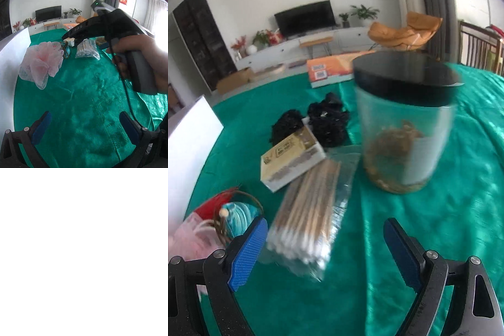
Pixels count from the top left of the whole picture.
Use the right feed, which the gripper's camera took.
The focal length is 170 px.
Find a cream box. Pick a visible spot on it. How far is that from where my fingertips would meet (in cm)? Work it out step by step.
Where the fingertips would meet: pixel (325, 221), depth ~ 12.9 cm
Cream box: pixel (291, 159), depth ~ 17.7 cm
Ahead = object depth - fingertip depth = 17.7 - 12.9 = 4.8 cm
Right of the fingertips ~ -3.6 cm
Down from the fingertips ~ -5.2 cm
Straight-line distance = sqrt(ahead**2 + right**2 + down**2) = sqrt(4.8**2 + (-3.6)**2 + (-5.2)**2) = 7.9 cm
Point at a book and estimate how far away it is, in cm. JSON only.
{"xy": [328, 70], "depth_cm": 34.2}
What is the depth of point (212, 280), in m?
0.049
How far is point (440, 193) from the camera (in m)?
0.150
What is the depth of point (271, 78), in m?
2.007
